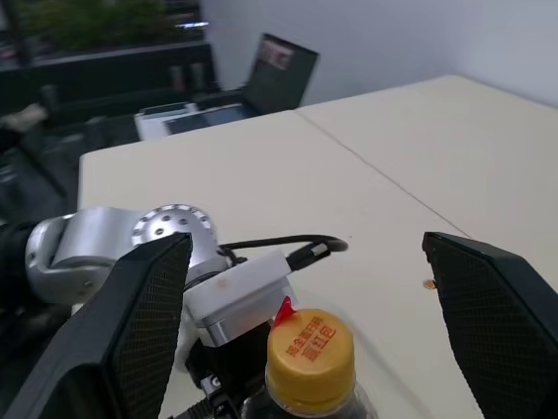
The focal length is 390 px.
(1) Which is nearer in depth, the point at 517,308 or the point at 64,249?
A. the point at 517,308
B. the point at 64,249
Solution: A. the point at 517,308
(2) In the actual world, the point at 64,249 is how far from the point at 517,308?
A. 0.469 m
B. 0.251 m
C. 0.135 m
D. 0.874 m
Solution: B. 0.251 m
(3) Depth to the point at 280,299, please.
A. 0.095 m
B. 0.169 m
Solution: B. 0.169 m
(4) What's the distance from my viewpoint to the point at 486,248?
A. 0.047 m
B. 0.085 m
Solution: B. 0.085 m
(5) Which one is closer to the lens, the point at 138,408 or the point at 86,197, in this image?
A. the point at 86,197
B. the point at 138,408
Solution: B. the point at 138,408
(6) What's the z-distance of the point at 22,398 from the camera?
A. 0.052 m
B. 0.024 m
Solution: A. 0.052 m
